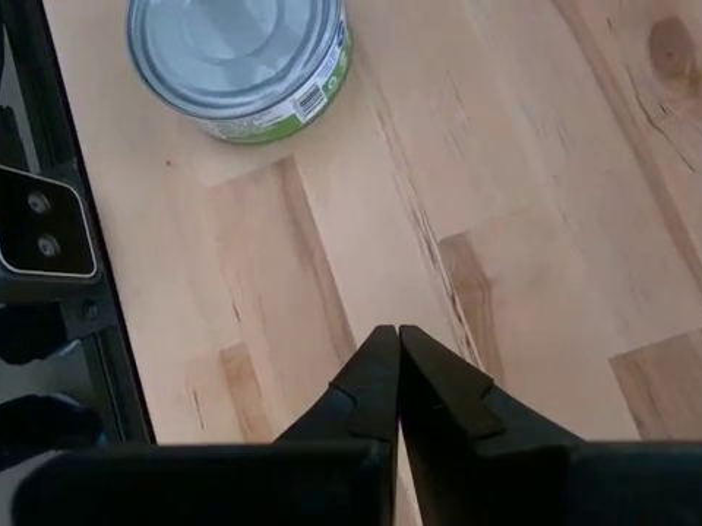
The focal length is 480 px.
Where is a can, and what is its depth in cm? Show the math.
Position in the image: (242, 60)
Endpoints: (138, 71), (347, 71)
Size in pixels = 347 - 138 = 209 px
Physical size ≈ 8.1 cm
Depth = focal length × physical size / size in pixels = 480 × 8.1 / 209 = 18.6 cm
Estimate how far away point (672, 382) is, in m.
0.17
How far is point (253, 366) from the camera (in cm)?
19.6
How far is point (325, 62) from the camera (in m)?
0.17
